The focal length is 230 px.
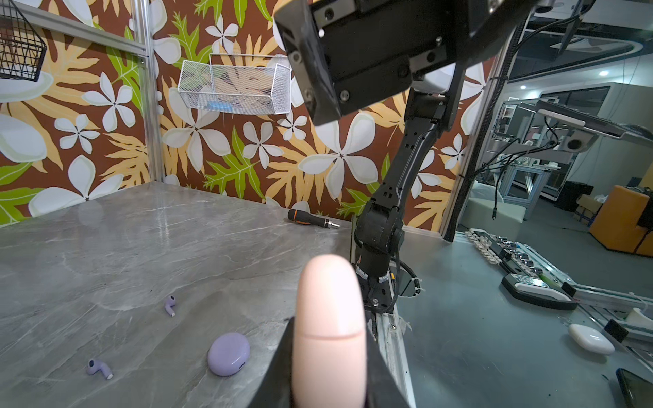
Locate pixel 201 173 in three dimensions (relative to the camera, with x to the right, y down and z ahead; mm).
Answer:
(-453, -96, 838)

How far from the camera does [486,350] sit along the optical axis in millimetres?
372

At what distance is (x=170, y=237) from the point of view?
1.713 ft

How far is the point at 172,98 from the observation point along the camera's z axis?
0.768m

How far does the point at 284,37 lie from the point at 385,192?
1.054 ft

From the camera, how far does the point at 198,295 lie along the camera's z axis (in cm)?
38.5

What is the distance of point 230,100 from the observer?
0.634m

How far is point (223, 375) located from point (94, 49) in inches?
31.75

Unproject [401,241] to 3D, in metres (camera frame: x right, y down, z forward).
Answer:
(0.137, 0.068, 0.414)

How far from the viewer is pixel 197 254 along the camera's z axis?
0.480 meters

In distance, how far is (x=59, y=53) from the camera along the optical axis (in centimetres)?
53.2

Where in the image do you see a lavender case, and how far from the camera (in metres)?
[229, 354], 0.286 metres

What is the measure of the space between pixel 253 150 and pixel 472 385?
0.756m

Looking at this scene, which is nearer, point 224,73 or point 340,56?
point 340,56

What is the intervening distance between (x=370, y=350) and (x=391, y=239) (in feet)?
1.126

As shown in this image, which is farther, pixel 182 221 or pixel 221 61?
pixel 221 61

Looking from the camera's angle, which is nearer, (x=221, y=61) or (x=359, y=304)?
(x=359, y=304)

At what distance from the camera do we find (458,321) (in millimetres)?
421
